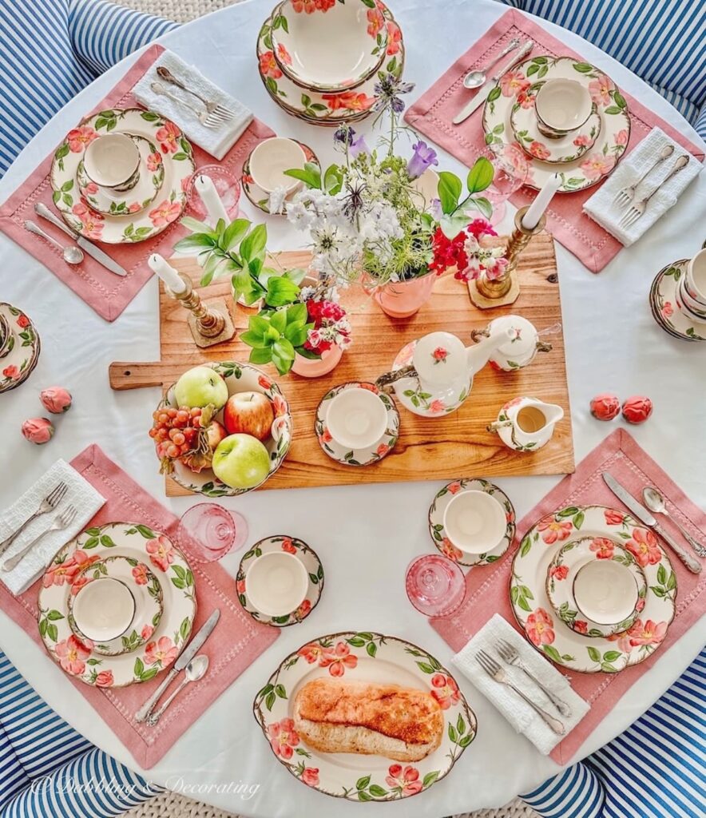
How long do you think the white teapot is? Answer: Along its longest axis, the white teapot measures 0.22 m.
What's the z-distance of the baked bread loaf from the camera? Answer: The scene depth at the baked bread loaf is 1.70 m.
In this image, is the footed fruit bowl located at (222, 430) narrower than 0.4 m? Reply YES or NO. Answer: YES
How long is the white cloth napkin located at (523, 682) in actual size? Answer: The physical length of the white cloth napkin located at (523, 682) comes to roughly 0.23 m.
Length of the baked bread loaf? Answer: The overall length of the baked bread loaf works out to 0.25 m.
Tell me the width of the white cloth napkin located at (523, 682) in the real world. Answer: The span of the white cloth napkin located at (523, 682) from edge to edge is 0.12 m.
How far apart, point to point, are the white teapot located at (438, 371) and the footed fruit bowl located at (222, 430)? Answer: The distance from the white teapot located at (438, 371) to the footed fruit bowl located at (222, 430) is 0.35 m.
